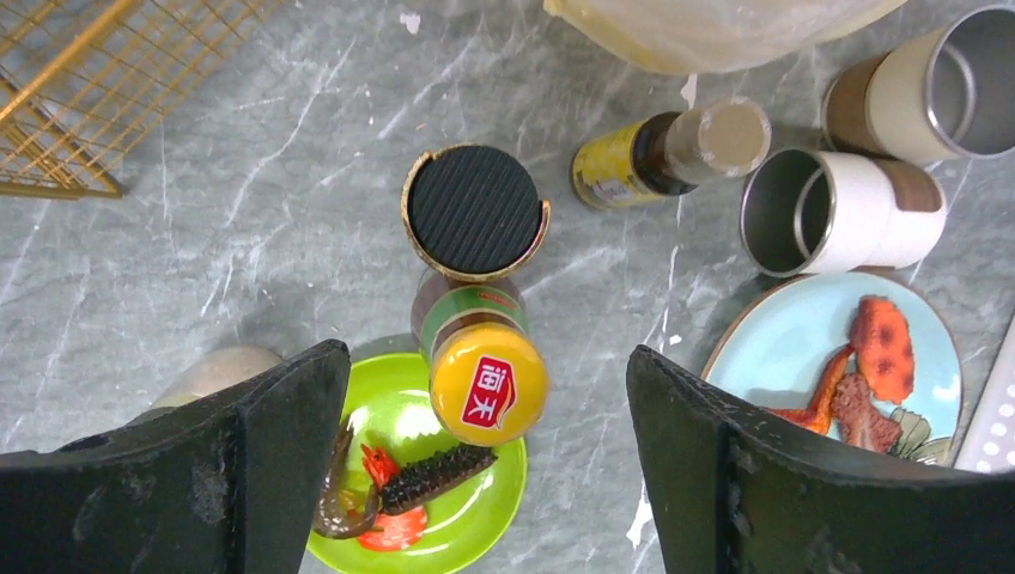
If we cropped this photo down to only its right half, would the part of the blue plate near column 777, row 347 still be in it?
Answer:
Yes.
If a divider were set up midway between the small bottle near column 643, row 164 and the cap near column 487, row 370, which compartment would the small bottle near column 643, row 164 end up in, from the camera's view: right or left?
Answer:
Right.
